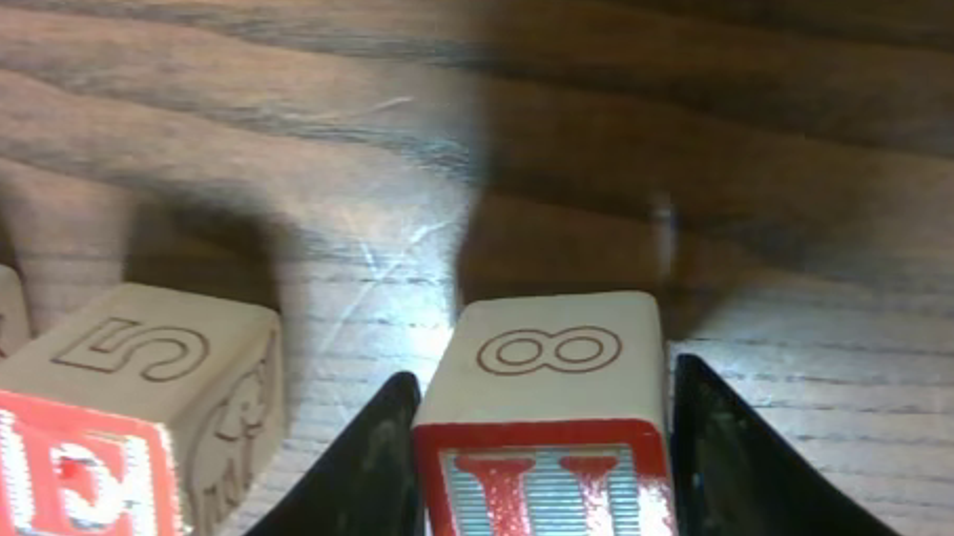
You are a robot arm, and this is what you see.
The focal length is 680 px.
Query: hmm, the block at pixel <127, 417>... left of my hand or right?
Result: left
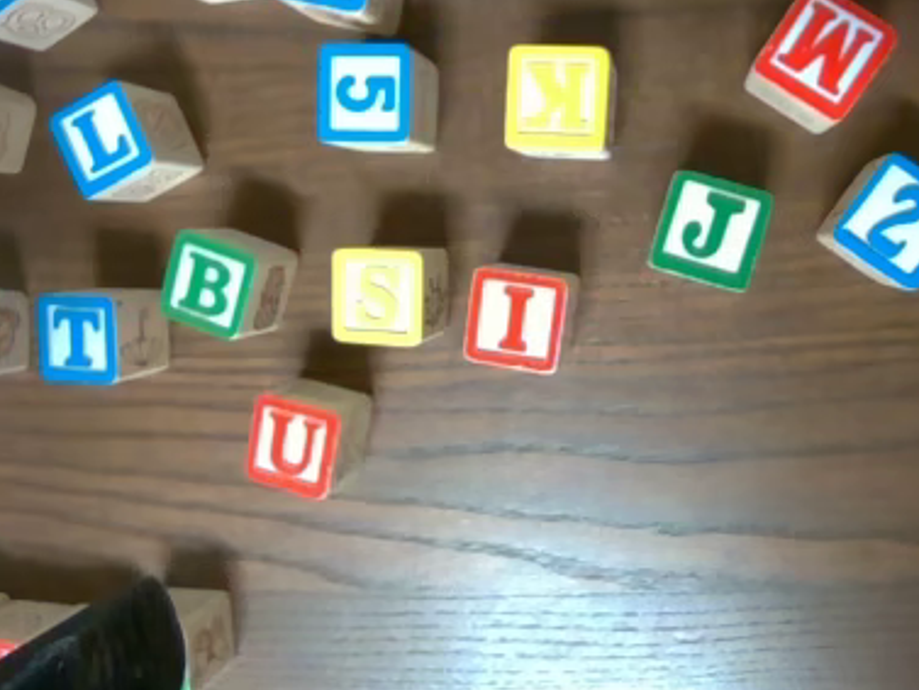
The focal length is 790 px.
Query: hmm, the red-framed cube at pixel <520, 298>... left of my hand or right?
Result: left
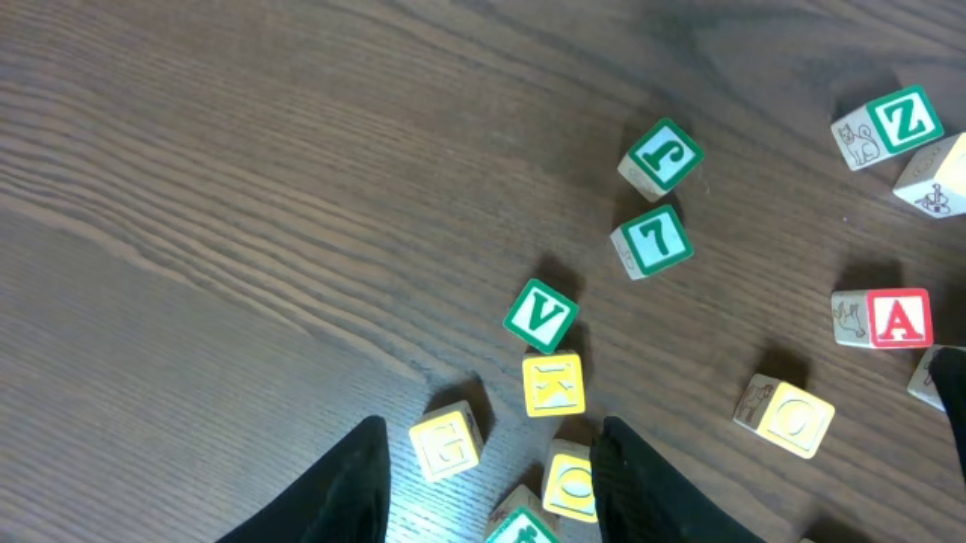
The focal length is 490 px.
Query: hmm, the yellow-edged block at pixel <444, 435>... left of my hand or right?
Result: left
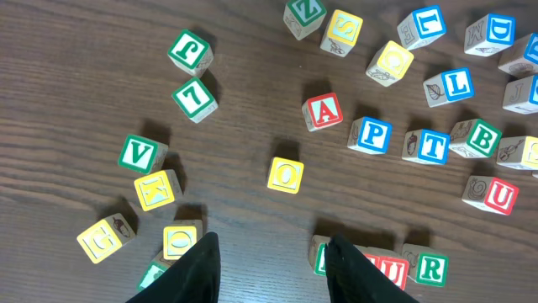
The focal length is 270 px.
Query: hmm, the yellow block at pixel <287, 168>... left of my hand or right?
Result: right
